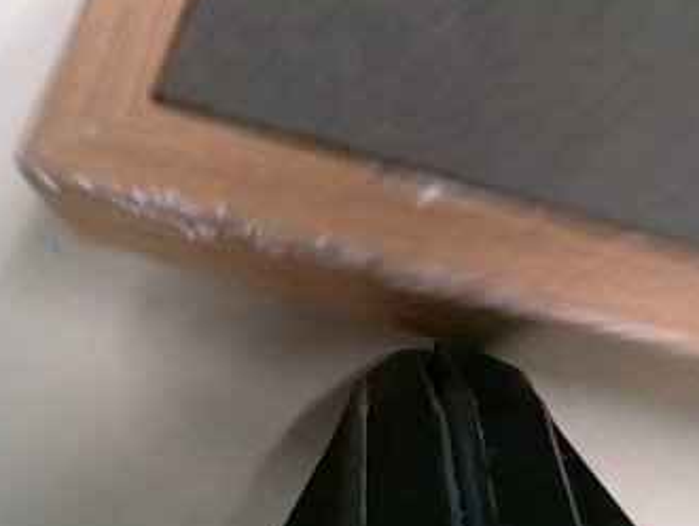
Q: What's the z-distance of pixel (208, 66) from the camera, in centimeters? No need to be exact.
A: Pixel (208, 66) appears at a camera distance of 8cm.
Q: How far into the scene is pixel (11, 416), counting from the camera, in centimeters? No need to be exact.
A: Measured from the camera, pixel (11, 416) is 10cm away.
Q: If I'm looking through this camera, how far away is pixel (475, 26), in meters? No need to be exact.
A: The depth of pixel (475, 26) is 0.09m.
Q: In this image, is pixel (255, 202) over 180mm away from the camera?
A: no
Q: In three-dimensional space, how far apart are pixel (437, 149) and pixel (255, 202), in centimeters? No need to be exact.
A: Pixel (437, 149) and pixel (255, 202) are 2cm apart.
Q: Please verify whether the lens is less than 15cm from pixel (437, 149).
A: yes
